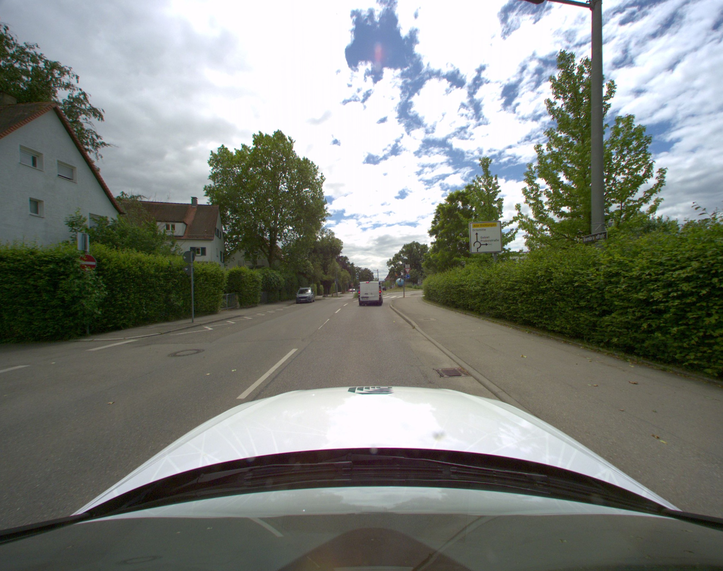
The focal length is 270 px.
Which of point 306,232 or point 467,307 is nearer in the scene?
point 467,307

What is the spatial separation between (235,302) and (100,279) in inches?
429

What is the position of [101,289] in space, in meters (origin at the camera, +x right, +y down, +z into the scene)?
(-9.53, 0.19, 9.71)

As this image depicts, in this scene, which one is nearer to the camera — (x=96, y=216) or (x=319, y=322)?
(x=319, y=322)

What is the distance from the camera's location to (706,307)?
3.77 meters

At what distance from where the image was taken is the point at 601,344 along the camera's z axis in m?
5.67

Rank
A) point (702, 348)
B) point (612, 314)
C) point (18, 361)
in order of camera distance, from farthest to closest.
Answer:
1. point (18, 361)
2. point (612, 314)
3. point (702, 348)

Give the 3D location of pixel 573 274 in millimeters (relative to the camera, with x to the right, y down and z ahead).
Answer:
(4882, -227, 6370)

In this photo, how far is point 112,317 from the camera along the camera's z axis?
10165mm

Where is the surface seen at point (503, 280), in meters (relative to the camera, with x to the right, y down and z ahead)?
(4.80, -0.12, 9.49)

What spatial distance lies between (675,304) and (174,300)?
55.1 feet

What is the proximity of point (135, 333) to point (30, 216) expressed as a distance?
10834 mm

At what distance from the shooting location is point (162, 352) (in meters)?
7.18

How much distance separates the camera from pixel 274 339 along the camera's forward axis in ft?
27.2

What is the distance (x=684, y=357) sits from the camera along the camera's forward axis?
13.5 ft

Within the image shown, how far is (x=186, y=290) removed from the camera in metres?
14.4

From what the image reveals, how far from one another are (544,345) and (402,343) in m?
3.26

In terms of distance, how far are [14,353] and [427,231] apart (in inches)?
1002

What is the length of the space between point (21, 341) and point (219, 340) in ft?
20.7

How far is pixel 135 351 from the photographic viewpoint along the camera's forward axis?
7408mm

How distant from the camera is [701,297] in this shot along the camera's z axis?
3.83 m

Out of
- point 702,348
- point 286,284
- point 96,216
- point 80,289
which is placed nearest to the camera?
point 702,348

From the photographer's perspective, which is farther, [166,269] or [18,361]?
[166,269]
